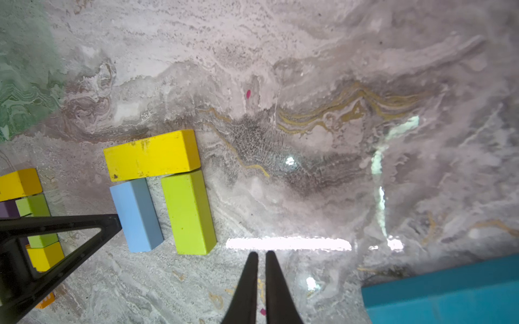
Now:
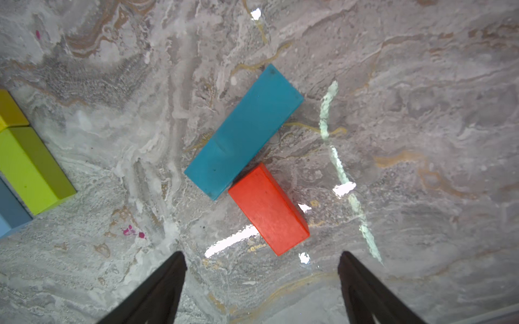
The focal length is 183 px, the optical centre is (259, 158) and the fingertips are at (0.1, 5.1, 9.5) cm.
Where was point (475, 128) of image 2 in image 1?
out of view
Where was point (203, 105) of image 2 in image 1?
[412, 237]
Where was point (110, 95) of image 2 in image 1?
[298, 179]
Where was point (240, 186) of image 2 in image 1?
out of view
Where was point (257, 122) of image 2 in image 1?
out of view
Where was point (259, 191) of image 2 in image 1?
out of view
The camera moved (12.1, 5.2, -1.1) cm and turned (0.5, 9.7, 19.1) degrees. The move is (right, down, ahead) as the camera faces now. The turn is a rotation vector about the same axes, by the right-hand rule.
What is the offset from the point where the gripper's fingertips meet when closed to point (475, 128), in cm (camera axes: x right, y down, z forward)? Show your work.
In image 1: out of view, so can't triangulate
Estimated depth ≈ 11.9 cm
Right of the camera ≈ 14.2 cm
Down from the camera ≈ -1.8 cm
Offset = (right, down, depth) - fingertips = (14.2, -1.8, 11.9) - (0.1, 5.1, 9.5) = (14.1, -6.9, 2.4) cm
Between the fingers? no
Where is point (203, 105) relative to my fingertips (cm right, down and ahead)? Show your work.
In image 1: (412, 237)
Lens distortion: small
With the camera's turn undone = (412, 237) rotated by (-0.5, -9.7, -19.1) degrees = (381, 186)
Shift in x = 381 - 203 = 178 px
Pixels from centre = 381 - 259 = 122 px
Depth = (focal length * move right - pixels from centre * move ahead) / shift = (183 * 12.1 - 122 * (-1.1)) / 178 = (2214.3 - (-134.2)) / 178 = 2348.5 / 178 = 13.2 cm
Right of the camera ≈ -4.0 cm
Down from the camera ≈ -3.6 cm
Offset = (right, down, depth) - fingertips = (-4.0, -3.6, 13.2) - (0.1, 5.1, 9.5) = (-4.1, -8.7, 3.7) cm
Between the fingers? no
